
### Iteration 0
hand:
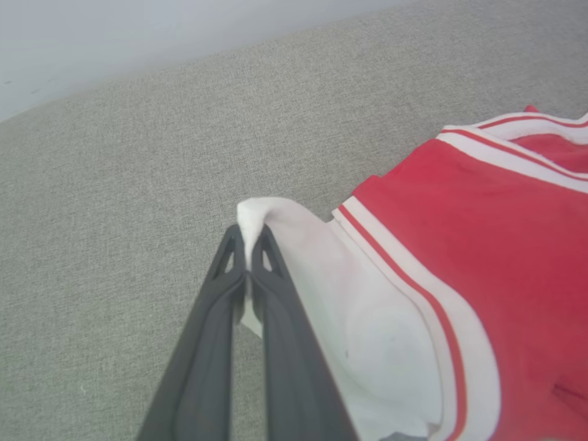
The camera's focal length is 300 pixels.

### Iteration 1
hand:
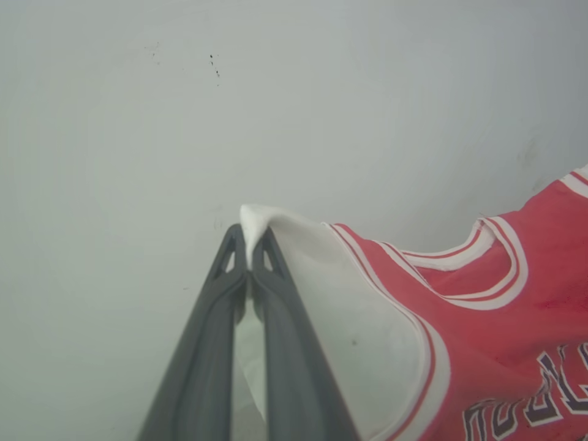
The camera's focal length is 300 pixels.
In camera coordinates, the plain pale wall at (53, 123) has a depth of 41.8 cm.
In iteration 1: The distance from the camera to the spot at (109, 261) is 50.3 cm.
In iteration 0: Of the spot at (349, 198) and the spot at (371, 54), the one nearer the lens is the spot at (349, 198).
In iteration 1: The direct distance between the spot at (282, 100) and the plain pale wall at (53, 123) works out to 37.2 cm.
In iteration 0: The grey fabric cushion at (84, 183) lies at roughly 21.7 cm from the camera.
